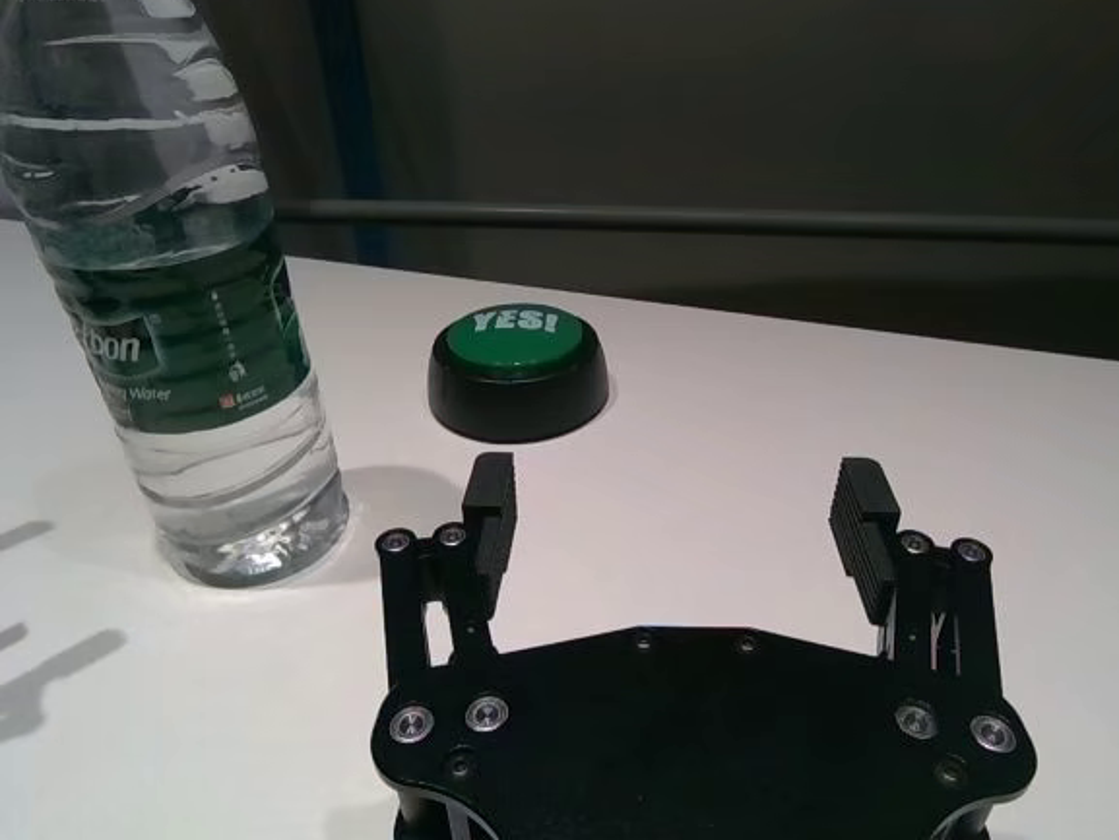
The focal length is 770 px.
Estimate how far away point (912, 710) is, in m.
0.102
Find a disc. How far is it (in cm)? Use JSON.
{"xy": [518, 365], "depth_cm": 35.5}
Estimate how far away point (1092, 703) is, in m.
0.232
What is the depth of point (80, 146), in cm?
19.2
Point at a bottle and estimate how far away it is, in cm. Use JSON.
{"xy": [185, 295], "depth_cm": 22.0}
